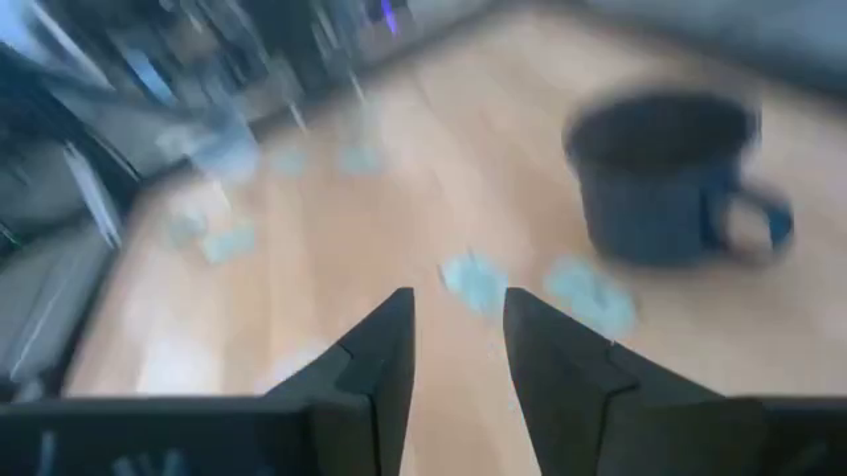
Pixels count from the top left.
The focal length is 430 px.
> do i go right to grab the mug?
yep
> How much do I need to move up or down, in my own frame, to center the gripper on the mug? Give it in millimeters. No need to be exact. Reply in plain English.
From the hand camera's perspective, the mug is offset from the gripper centerline by 4 millimetres up.
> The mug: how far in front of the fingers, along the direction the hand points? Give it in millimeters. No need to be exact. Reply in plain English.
In the gripper's forward direction, the gap from the tips to the mug measures 136 millimetres.
